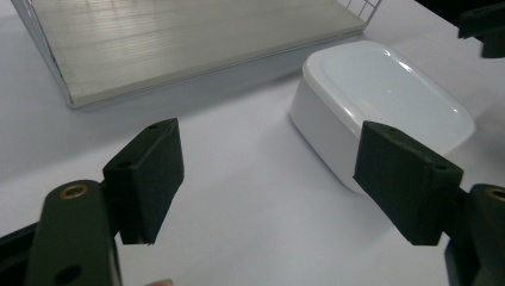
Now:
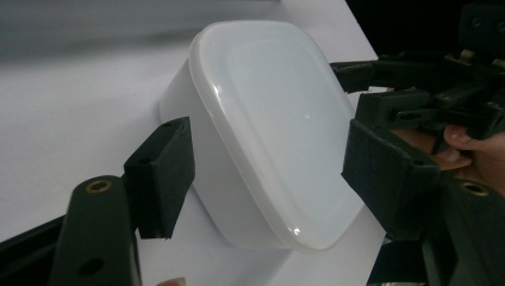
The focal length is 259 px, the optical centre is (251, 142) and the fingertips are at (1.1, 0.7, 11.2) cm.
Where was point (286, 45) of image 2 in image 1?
[367, 52]
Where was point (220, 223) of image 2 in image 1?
[344, 176]
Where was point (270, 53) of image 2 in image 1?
[355, 58]
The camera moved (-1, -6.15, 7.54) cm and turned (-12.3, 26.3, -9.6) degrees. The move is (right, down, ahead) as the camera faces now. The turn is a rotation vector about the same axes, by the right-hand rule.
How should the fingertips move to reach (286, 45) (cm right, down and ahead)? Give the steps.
In image 1: (367, 52)
Lens distortion: small
Corrected for the turn = (367, 52) rotated by (12.3, -26.3, 9.6) degrees = (263, 8)
Shift in y = 8 - 45 = -37 px
Pixels from centre = 8 - 142 = -134 px
Depth = (focal length * move down - pixels from centre * move ahead) / shift = (259 * (-6.15) - (-134) * 7.54) / (-37) = (-1592.85 - (-1010.36)) / (-37) = -582.49 / (-37) = 15.7 cm
Right of the camera = (x - centre x) * depth / focal length = (286 - 251) * 15.7 / 259 = 2.1 cm
Down from the camera = (y - centre y) * depth / focal length = (45 - 142) * 15.7 / 259 = -5.9 cm
Offset = (right, down, depth) - fingertips = (2.1, -5.9, 15.7) - (1.1, 0.7, 11.2) = (1.0, -6.6, 4.5) cm
Between the fingers? no
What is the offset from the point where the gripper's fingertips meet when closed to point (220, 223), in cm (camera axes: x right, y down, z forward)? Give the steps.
In image 1: (344, 176)
Lens distortion: small
Corrected for the turn = (344, 176) rotated by (12.3, -26.3, 9.6) degrees = (219, 124)
Shift in y = 124 - 223 = -99 px
Pixels from centre = 124 - 142 = -18 px
Depth = (focal length * move down - pixels from centre * move ahead) / shift = (259 * (-6.15) - (-18) * 7.54) / (-99) = (-1592.85 - (-135.72)) / (-99) = -1457.13 / (-99) = 14.7 cm
Right of the camera = (x - centre x) * depth / focal length = (220 - 251) * 14.7 / 259 = -1.8 cm
Down from the camera = (y - centre y) * depth / focal length = (223 - 142) * 14.7 / 259 = 4.6 cm
Offset = (right, down, depth) - fingertips = (-1.8, 4.6, 14.7) - (1.1, 0.7, 11.2) = (-2.9, 3.9, 3.5) cm
Between the fingers? no
